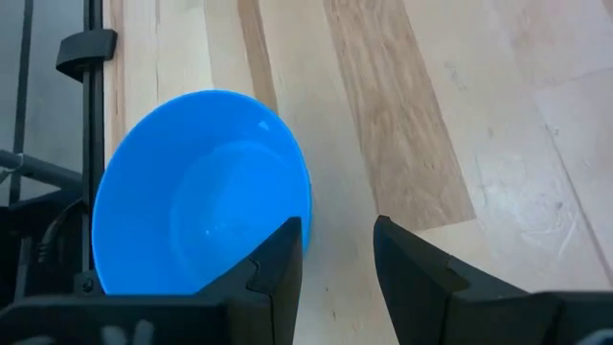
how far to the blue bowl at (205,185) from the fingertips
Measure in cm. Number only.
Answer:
10.5
